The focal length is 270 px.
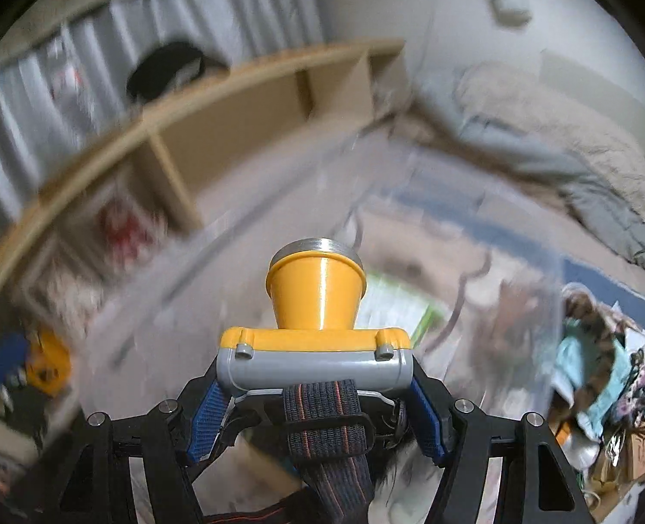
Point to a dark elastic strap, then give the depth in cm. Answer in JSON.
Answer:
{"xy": [326, 422], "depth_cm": 6.9}

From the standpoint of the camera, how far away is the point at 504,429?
0.193ft

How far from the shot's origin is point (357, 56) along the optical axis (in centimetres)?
66.0

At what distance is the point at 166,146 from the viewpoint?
54.3cm

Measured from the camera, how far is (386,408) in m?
0.087

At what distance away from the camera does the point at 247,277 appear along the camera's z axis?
44.6cm

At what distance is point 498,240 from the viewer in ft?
1.396

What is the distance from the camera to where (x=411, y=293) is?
1.075 ft

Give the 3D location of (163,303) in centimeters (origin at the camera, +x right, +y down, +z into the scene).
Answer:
(-29.7, 7.3, 43.1)

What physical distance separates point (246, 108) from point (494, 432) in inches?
34.25

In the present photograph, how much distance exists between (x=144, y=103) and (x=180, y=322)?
0.395 m

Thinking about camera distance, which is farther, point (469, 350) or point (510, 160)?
point (510, 160)

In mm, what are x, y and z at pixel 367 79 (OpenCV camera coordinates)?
(148, -600, 712)

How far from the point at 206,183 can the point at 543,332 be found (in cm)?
80.7

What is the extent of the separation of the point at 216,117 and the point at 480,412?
80.1 cm

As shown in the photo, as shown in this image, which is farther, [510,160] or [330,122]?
[330,122]

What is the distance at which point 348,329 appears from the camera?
4.31 inches

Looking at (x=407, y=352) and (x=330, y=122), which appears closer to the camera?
(x=407, y=352)
